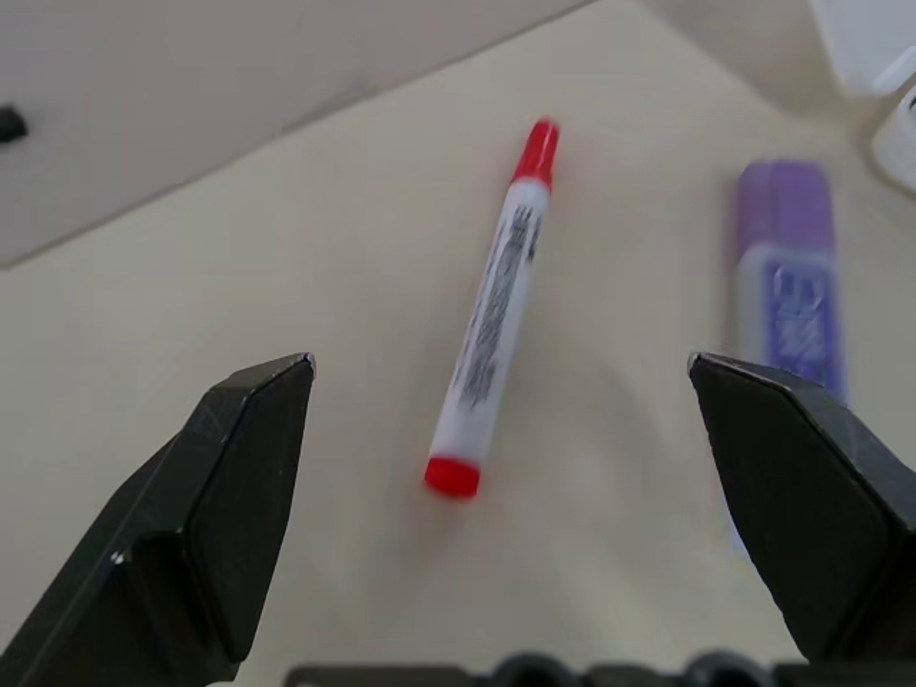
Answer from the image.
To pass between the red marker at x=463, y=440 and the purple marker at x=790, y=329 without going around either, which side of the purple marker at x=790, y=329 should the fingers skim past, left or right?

Left

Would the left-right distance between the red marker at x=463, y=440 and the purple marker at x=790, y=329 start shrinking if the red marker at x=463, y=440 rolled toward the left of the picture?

No

